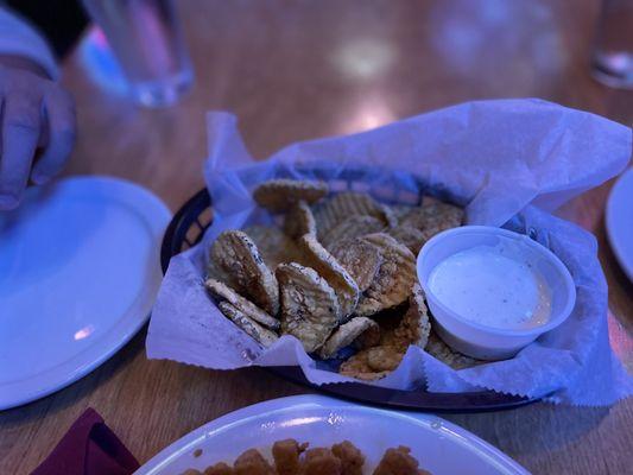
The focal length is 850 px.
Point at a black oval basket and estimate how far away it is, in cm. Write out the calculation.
Pixel: (356, 392)
Edges: (168, 228), (517, 406)
Span in pixels = √((517 − 168)² + (406 − 228)²) = 392 px
Real span ≈ 17.3 cm
Distance from the camera = focal length × real span / span in pixels = 850 × 17.3 / 392 = 37.5 cm
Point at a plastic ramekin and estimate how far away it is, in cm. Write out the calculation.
Pixel: (478, 331)
Edges: (417, 271), (570, 312)
Span in pixels = √((570 − 417)² + (312 − 271)²) = 158 px
Real span ≈ 7.5 cm
Distance from the camera = focal length × real span / span in pixels = 850 × 7.5 / 158 = 40.3 cm
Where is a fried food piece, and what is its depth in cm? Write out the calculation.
Pixel: (306, 305)
Edges: (292, 263), (320, 346)
Span in pixels = √((320 − 292)² + (346 − 263)²) = 88 px
Real span ≈ 4.2 cm
Distance from the camera = focal length × real span / span in pixels = 850 × 4.2 / 88 = 40.6 cm
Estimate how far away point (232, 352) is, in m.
0.391
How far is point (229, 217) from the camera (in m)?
0.488
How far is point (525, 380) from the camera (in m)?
0.373
